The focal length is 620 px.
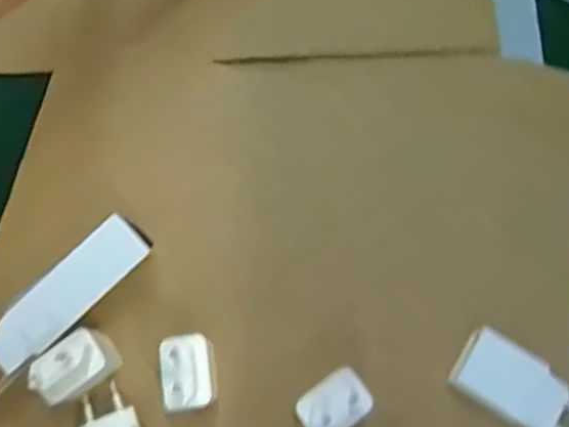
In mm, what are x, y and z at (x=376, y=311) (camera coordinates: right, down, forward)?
(69, 74, 481)

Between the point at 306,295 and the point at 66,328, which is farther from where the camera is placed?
the point at 306,295

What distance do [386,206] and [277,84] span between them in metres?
0.129

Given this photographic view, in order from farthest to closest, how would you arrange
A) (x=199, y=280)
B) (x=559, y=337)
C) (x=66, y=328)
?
1. (x=199, y=280)
2. (x=559, y=337)
3. (x=66, y=328)

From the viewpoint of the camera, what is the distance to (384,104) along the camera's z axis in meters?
0.490

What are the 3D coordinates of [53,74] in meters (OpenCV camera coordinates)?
(-0.172, -0.104, 0.455)

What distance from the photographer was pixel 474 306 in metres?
0.466

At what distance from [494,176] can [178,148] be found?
0.244m

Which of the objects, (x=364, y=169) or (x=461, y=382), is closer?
(x=461, y=382)

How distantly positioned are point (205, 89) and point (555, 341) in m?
0.306

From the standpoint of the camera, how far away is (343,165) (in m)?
0.498

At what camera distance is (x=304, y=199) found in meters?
0.499

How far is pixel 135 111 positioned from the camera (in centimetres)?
46.2

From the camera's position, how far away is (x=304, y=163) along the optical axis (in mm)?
496

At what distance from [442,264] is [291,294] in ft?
0.388

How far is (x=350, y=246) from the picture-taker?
0.497 metres

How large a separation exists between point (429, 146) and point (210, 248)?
190 millimetres

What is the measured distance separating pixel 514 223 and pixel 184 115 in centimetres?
26.2

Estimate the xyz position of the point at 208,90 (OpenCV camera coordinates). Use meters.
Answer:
(-0.059, -0.095, 0.473)

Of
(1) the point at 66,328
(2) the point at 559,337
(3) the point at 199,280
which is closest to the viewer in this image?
(1) the point at 66,328

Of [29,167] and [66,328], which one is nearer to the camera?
[66,328]

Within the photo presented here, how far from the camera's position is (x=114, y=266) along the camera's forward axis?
381 millimetres

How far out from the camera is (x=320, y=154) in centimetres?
49.7
